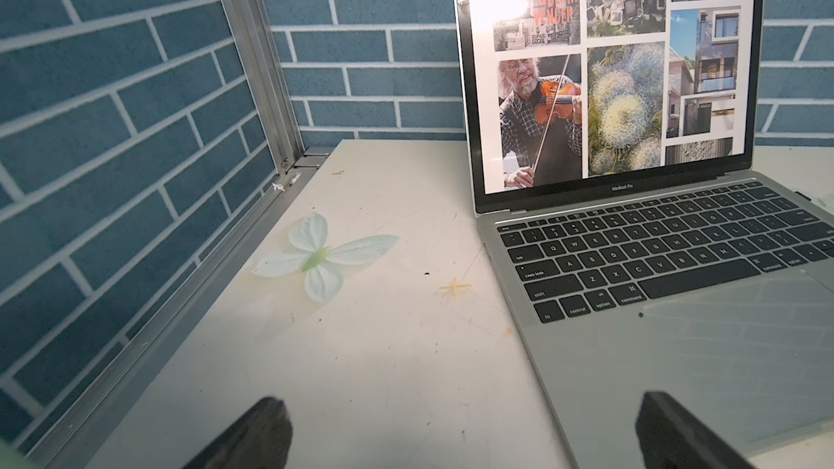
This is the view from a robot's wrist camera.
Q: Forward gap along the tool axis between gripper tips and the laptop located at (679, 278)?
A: Around 15.7 centimetres
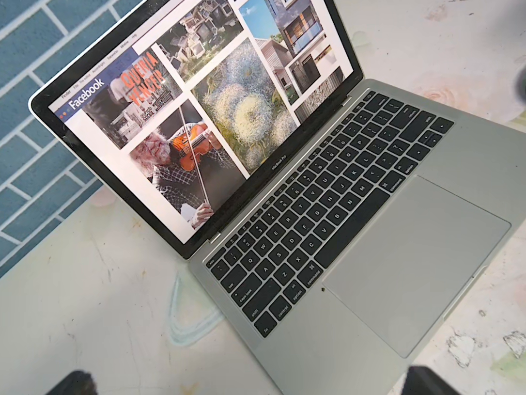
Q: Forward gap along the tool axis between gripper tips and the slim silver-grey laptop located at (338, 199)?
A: Around 23.5 centimetres
